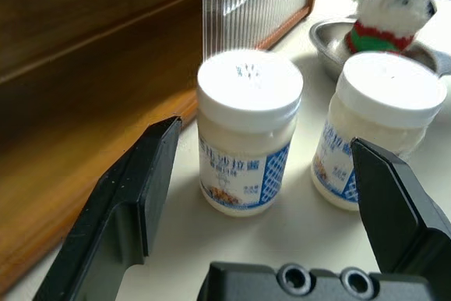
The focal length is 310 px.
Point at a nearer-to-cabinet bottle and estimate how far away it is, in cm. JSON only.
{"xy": [248, 131], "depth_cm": 15.3}
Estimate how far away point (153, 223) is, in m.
0.08
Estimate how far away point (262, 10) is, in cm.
30.9
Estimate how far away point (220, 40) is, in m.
0.25
